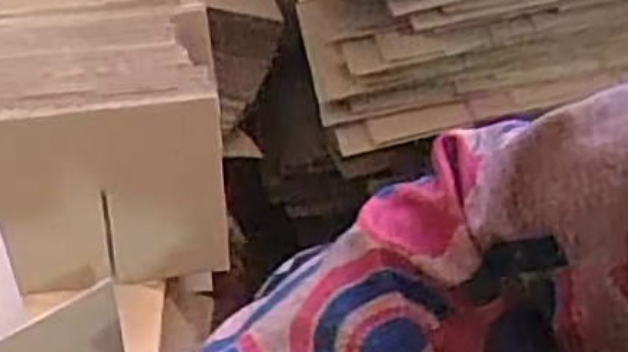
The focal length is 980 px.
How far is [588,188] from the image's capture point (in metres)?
0.331

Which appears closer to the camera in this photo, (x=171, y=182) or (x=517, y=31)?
(x=171, y=182)

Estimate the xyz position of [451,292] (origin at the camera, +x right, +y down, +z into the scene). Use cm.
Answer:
(4.7, 4.0, 35.3)

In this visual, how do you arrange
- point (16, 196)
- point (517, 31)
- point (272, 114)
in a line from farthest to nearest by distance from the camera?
point (272, 114) → point (517, 31) → point (16, 196)

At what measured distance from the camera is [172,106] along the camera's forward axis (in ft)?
2.129

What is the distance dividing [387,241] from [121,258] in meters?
0.349

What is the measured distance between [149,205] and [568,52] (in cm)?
34.2

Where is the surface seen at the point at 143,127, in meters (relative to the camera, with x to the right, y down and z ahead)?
(-0.114, -0.032, 0.650)

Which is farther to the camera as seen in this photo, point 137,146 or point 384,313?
point 137,146

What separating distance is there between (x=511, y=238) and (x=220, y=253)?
0.370m

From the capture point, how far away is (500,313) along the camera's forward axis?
1.155 ft

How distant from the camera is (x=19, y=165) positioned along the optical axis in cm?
64.1

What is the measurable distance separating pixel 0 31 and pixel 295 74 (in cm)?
31.6

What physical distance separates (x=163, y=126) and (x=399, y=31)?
0.196 m

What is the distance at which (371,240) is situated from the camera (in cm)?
36.4

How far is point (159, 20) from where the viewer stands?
2.370 feet

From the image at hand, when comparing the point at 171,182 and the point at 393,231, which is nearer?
the point at 393,231

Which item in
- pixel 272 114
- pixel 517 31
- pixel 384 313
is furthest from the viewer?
pixel 272 114

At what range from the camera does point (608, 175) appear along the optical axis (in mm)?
326

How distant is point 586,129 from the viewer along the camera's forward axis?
339mm

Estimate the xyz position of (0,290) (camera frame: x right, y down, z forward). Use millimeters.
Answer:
(-188, 70, 573)

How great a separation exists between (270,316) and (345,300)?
2.8cm

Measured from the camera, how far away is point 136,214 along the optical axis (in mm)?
664
